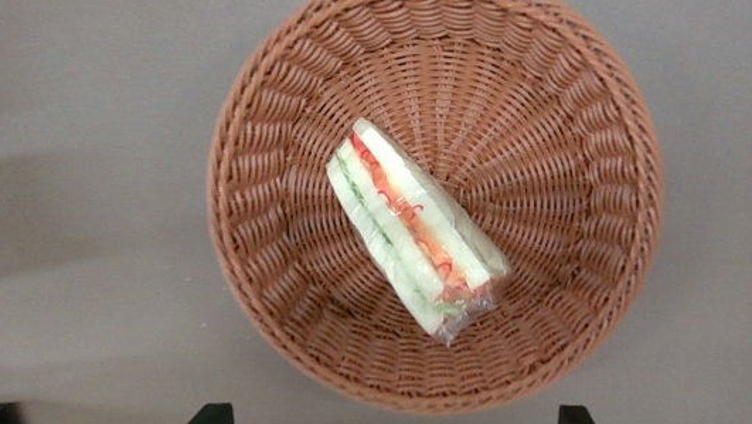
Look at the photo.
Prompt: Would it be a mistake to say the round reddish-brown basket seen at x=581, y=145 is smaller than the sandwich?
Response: yes

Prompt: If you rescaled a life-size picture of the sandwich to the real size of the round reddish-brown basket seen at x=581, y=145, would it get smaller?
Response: no

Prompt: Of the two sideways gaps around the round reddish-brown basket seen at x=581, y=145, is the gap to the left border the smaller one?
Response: no

